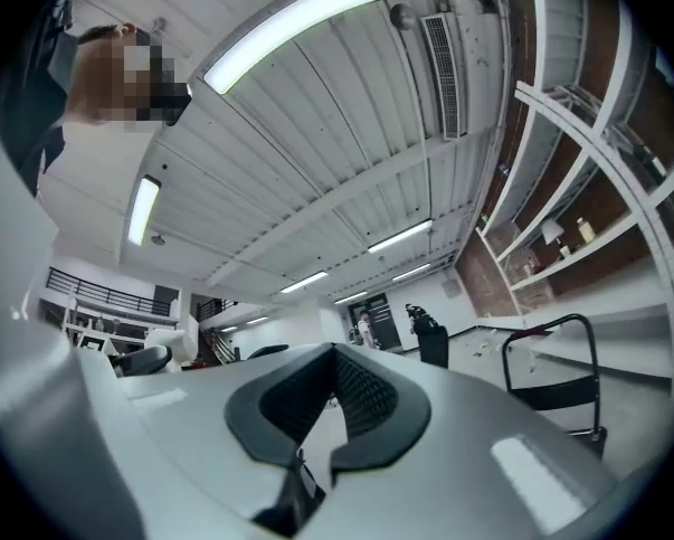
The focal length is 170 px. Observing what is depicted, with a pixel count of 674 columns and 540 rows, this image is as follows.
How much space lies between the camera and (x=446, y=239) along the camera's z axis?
3992 millimetres

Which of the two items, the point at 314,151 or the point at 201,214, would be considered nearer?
the point at 314,151

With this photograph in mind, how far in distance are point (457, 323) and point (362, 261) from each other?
3.91 metres

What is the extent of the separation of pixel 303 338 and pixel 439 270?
4.98 meters

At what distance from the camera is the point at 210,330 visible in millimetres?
5344

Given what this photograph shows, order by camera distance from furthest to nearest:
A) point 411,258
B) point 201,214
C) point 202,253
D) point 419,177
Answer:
point 411,258 > point 202,253 > point 419,177 > point 201,214

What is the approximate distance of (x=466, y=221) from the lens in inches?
122.66

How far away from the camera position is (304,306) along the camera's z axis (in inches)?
198.20

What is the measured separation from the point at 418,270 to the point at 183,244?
529.9 cm

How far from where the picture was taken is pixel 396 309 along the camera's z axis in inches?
214.09

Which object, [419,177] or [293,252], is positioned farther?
[293,252]

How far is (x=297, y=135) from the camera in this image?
1251 millimetres

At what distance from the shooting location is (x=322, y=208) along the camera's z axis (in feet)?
6.51

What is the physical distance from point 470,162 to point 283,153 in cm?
258.4

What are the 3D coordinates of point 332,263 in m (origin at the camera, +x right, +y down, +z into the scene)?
(-0.097, -0.147, 3.672)

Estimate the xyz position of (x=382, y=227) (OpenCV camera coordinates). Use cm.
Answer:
(82.2, -75.8, 289.1)

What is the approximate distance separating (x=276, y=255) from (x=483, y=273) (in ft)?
15.03

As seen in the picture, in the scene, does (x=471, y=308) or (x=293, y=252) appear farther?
(x=471, y=308)

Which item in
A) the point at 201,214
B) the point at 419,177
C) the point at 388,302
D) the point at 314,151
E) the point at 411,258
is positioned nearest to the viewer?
the point at 314,151

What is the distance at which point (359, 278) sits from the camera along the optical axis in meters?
4.89

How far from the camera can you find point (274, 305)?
15.498ft

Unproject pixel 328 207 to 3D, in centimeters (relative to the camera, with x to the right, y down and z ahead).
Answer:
(-10.9, -76.2, 195.9)

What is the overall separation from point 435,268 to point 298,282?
4.45 m
